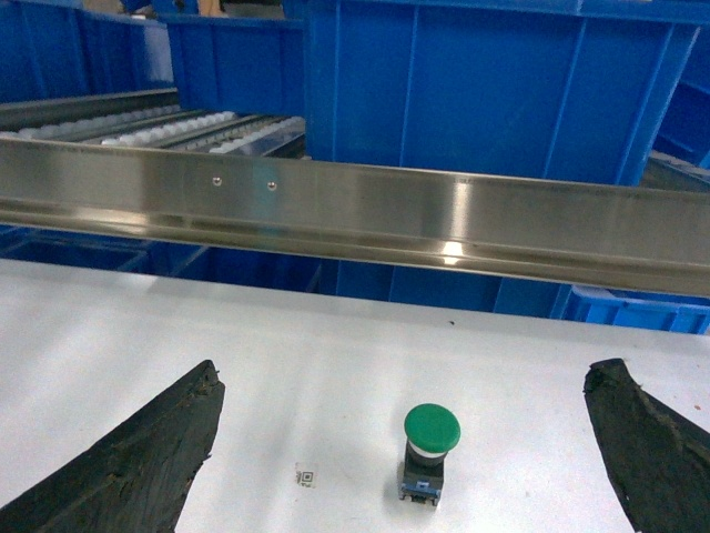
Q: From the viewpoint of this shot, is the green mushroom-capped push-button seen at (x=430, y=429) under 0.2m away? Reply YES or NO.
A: NO
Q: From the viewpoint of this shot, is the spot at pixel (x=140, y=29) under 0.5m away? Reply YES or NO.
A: NO
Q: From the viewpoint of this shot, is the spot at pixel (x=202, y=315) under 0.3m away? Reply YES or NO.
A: NO
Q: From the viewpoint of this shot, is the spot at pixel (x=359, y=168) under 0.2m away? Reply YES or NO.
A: NO
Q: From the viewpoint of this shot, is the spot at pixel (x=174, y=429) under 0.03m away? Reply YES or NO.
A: NO
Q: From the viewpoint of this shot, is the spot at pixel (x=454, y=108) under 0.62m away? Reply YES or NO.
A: YES
